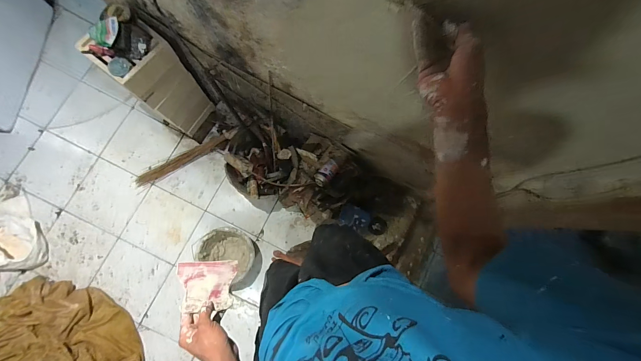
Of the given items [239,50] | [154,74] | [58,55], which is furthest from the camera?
[58,55]

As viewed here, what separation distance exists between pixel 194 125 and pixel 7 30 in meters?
0.98

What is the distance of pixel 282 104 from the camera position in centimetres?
108.7

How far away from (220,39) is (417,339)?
36.02 inches

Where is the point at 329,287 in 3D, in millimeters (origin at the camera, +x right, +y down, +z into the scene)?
(16, 189, 486)

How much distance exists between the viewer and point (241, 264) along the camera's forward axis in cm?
135.3

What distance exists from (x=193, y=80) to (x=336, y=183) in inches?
29.25

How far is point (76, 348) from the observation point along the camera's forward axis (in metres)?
1.22

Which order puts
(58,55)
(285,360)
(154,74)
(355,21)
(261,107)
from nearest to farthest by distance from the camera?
(285,360)
(355,21)
(154,74)
(261,107)
(58,55)

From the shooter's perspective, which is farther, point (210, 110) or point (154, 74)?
point (210, 110)

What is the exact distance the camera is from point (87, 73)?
142.4 centimetres

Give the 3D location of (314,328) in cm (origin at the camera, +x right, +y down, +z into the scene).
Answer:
(-0.9, 22.7, 42.1)

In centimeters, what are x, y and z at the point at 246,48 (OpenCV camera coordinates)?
(-22.2, -39.7, 82.5)

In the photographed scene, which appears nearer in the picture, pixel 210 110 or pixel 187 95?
pixel 187 95

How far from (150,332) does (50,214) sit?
745 millimetres

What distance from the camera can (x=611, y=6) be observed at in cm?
47.1

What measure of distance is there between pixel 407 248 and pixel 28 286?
1.76 meters

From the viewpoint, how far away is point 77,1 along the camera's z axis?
1441 millimetres

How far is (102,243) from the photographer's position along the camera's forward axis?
1346 millimetres

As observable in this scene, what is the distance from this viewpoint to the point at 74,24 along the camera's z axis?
144.4cm

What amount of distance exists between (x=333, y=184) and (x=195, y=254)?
68.9 centimetres

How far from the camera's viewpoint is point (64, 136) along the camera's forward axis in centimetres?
137.8

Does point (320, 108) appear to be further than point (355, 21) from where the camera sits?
Yes
